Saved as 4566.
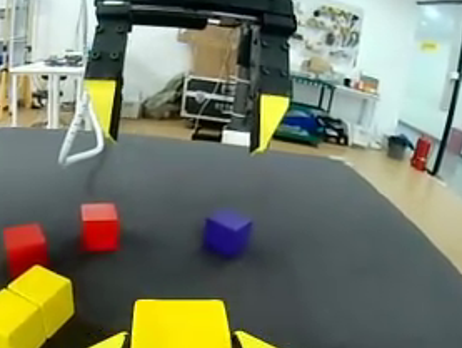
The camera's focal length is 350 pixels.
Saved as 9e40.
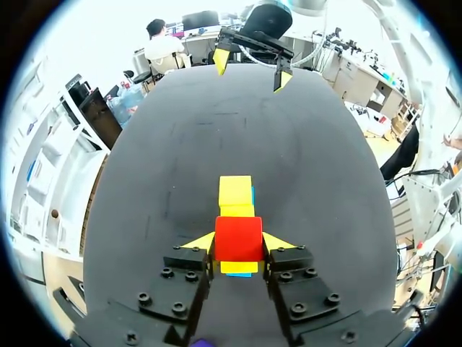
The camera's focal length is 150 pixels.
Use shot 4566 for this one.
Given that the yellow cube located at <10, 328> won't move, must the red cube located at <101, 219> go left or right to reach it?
left
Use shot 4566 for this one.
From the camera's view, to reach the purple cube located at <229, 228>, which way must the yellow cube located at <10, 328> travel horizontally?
right
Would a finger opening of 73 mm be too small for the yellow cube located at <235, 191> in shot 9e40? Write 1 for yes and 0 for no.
0
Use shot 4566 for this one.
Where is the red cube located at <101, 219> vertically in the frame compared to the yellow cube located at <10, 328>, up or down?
up
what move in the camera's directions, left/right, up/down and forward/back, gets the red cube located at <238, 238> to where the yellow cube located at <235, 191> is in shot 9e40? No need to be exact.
left 3 mm; up 30 mm; forward 39 mm
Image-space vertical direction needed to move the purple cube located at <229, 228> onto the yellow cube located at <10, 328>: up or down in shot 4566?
down
